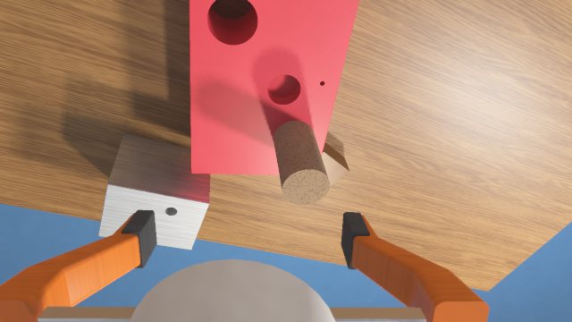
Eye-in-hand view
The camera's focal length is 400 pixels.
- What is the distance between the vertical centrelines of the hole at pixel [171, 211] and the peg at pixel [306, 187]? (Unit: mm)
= 135
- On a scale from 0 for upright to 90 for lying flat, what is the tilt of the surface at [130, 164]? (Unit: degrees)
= 0
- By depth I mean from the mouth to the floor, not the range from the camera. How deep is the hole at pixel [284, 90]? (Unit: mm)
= 13
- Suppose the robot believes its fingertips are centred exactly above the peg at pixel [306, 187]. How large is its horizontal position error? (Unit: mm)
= 93
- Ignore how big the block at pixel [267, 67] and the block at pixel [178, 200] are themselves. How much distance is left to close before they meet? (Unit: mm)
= 14
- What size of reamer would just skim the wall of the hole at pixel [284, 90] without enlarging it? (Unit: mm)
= 29
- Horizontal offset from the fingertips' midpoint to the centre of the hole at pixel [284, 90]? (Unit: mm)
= 48
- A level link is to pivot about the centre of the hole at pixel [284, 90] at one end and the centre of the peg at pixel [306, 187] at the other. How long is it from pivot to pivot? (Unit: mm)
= 52
